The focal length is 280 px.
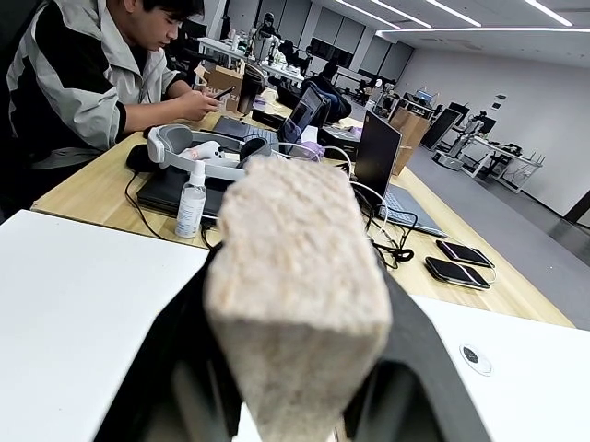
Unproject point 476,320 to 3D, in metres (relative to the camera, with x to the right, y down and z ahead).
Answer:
(0.374, 0.189, 0.572)

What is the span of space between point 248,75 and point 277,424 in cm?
141.0

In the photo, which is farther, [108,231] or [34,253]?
[108,231]

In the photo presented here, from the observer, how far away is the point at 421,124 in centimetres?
127.5

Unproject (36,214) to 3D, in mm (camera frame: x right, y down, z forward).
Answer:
(-376, -21, 407)

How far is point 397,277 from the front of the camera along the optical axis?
0.62 metres

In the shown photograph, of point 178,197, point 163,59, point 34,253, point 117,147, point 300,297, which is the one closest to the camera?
point 300,297

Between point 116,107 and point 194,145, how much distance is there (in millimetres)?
247

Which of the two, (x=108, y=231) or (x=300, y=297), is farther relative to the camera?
(x=108, y=231)

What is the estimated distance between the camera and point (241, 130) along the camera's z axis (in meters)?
1.08

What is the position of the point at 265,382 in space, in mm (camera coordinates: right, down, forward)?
(-6, 35, 64)

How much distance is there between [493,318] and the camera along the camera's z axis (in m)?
0.60

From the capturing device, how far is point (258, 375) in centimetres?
6.2

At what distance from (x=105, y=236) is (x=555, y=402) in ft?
2.53

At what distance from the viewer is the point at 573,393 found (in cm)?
49.2

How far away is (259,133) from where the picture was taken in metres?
1.12

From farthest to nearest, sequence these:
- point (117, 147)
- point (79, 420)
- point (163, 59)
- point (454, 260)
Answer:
point (163, 59), point (454, 260), point (117, 147), point (79, 420)

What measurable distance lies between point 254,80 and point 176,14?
53.0cm

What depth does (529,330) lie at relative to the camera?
2.006 ft

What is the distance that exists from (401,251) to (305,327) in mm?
696

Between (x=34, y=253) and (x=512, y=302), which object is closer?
(x=34, y=253)

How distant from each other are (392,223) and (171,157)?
2.085 feet

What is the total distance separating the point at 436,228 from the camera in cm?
92.8
